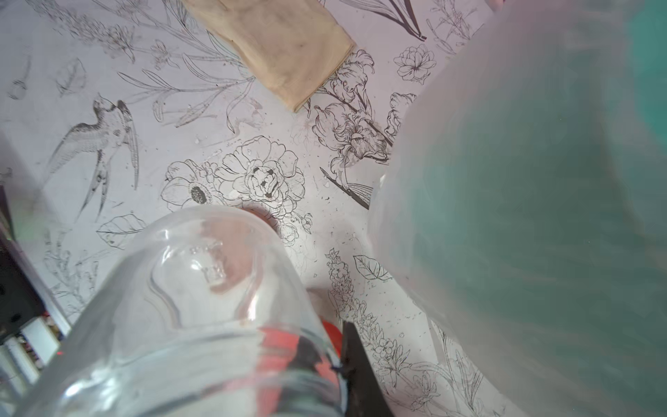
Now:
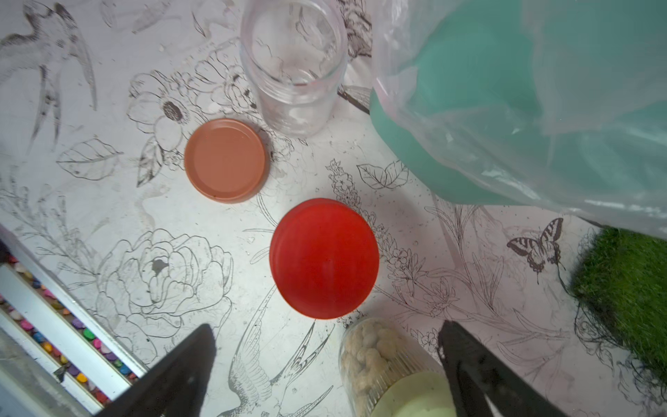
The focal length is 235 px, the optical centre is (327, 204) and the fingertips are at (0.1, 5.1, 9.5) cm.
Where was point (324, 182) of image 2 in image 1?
[322, 268]
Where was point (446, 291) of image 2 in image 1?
[428, 386]
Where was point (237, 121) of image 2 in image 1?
[251, 208]
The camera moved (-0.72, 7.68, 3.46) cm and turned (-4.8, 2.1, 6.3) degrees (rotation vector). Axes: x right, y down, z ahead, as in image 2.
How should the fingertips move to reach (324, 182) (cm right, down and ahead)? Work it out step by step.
Match in image 1: (322, 268)
Lens distortion: small, but non-square pixels can throw off triangulation
Depth by eye ≈ 27.3 cm
Right of the camera ≈ -0.3 cm
Down from the camera ≈ -2.4 cm
Offset = (right, down, depth) - fingertips = (-0.3, -2.4, 27.3) - (0.1, 5.1, 9.5) = (-0.4, -7.5, 17.8) cm
Is that point where the fingertips would close? no
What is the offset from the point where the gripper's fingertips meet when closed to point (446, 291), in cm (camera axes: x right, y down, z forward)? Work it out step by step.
Match in image 1: (428, 386)
Lens distortion: small, but non-square pixels can throw off triangulation
Depth by eye ≈ 28.8 cm
Right of the camera ≈ 14.7 cm
Down from the camera ≈ 10.0 cm
Offset = (right, down, depth) - fingertips = (14.7, 10.0, 28.8) - (0.1, 5.1, 9.5) = (14.6, 4.9, 19.3) cm
Is that point where the fingertips would close? no
